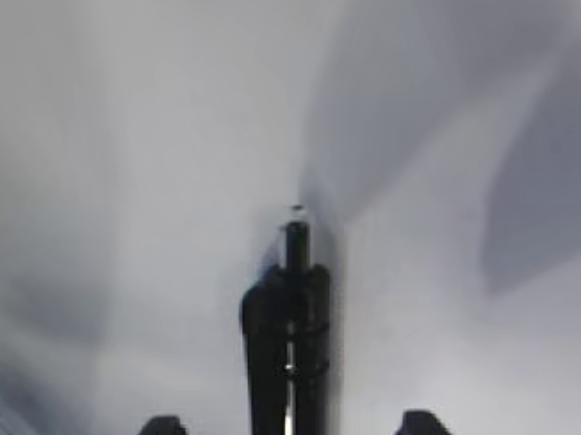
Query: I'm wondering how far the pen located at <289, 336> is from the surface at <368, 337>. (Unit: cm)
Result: 1.4
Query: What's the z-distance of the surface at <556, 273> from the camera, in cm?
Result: 13.6
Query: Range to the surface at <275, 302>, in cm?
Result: 14.6
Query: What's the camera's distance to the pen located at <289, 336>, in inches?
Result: 5.8
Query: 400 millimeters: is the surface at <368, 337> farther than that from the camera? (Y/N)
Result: N
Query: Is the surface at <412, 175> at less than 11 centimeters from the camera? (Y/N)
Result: N
